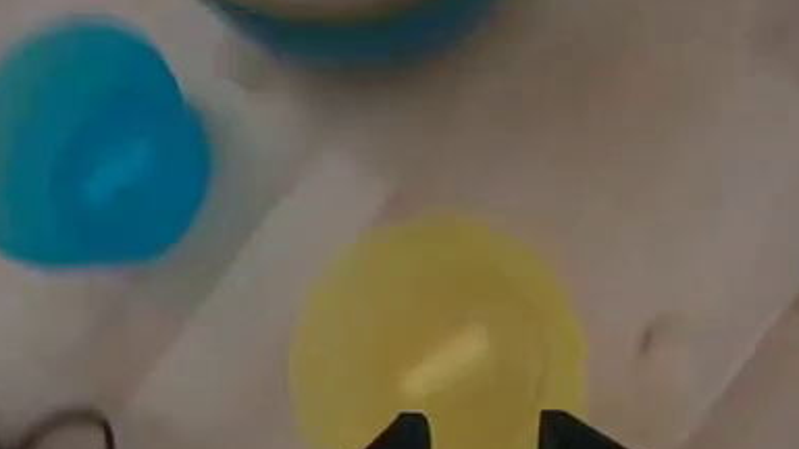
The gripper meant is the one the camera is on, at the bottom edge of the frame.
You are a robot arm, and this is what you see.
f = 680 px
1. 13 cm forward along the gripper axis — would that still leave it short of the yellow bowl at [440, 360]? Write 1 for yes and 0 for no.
1
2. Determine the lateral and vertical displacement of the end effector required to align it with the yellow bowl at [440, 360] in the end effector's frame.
0.5 cm to the left, then 6.6 cm down
